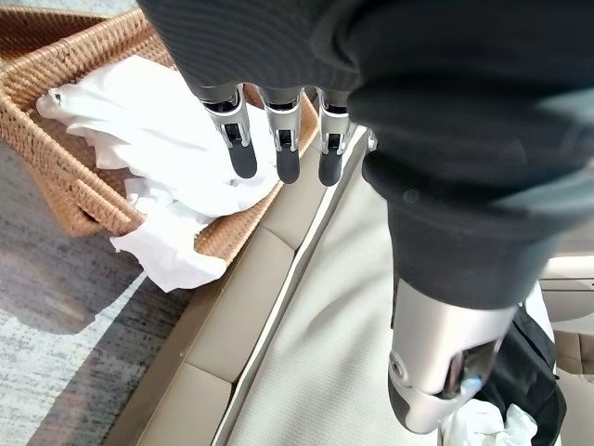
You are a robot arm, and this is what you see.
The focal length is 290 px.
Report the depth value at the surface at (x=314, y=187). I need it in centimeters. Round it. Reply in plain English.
The estimated depth of the surface at (x=314, y=187) from the camera is 54 cm.
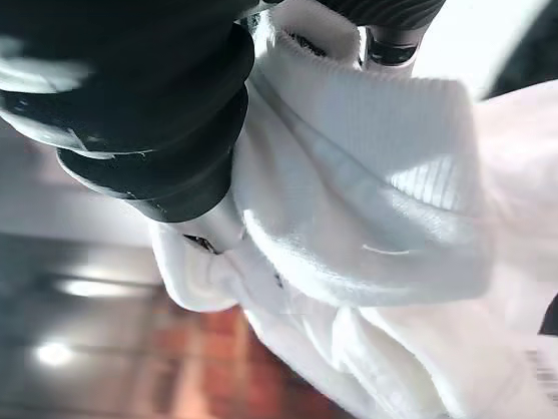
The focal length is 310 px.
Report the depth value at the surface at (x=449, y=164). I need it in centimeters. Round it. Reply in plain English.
The estimated depth of the surface at (x=449, y=164) from the camera is 7 cm.
